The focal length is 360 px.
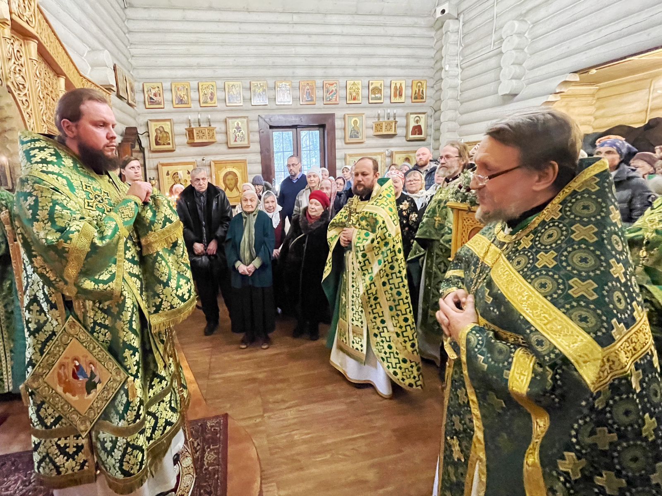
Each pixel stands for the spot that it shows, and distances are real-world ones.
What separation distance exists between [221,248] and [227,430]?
2.27 metres

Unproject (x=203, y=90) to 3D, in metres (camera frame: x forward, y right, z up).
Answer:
(8.33, -2.93, 3.62)

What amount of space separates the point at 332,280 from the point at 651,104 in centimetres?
631

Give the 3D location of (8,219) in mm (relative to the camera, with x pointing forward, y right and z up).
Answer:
(2539, -2263, 199)

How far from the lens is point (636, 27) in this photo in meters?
4.53

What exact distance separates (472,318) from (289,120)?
28.0ft

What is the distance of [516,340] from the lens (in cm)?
114

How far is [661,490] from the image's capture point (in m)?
1.02

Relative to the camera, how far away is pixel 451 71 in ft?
27.9

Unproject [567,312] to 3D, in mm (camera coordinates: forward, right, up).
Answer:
(998, 650, -178)

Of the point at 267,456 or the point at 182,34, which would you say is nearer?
the point at 267,456

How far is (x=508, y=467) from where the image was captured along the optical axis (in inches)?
46.8

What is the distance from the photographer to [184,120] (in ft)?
27.7

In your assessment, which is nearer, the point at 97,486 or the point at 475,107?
the point at 97,486

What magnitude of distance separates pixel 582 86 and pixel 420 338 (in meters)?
5.76

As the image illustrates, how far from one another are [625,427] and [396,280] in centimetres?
202

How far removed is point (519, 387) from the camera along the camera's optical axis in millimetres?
1028

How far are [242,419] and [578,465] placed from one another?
94.5 inches

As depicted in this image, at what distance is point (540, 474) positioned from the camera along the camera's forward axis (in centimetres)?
109

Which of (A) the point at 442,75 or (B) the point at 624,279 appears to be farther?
(A) the point at 442,75

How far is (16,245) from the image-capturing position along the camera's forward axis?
2.71 metres

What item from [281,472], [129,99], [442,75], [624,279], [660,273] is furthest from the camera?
[442,75]

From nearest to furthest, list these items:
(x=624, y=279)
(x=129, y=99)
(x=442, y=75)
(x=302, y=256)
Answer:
1. (x=624, y=279)
2. (x=302, y=256)
3. (x=129, y=99)
4. (x=442, y=75)
